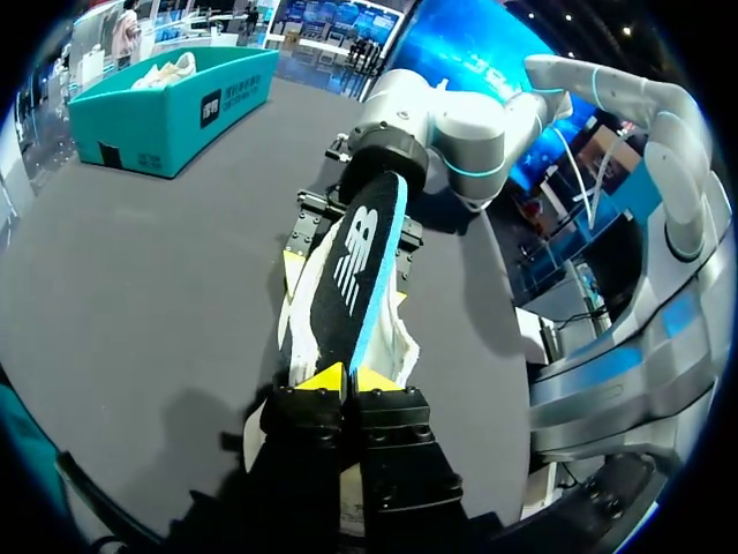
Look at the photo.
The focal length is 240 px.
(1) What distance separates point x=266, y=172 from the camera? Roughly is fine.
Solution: ~33 centimetres
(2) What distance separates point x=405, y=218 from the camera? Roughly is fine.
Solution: ~24 centimetres
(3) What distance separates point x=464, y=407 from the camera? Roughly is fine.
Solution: ~25 centimetres
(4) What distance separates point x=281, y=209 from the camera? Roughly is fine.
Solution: ~30 centimetres
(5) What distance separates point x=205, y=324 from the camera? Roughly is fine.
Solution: ~19 centimetres
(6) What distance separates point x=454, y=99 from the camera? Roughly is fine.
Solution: ~25 centimetres
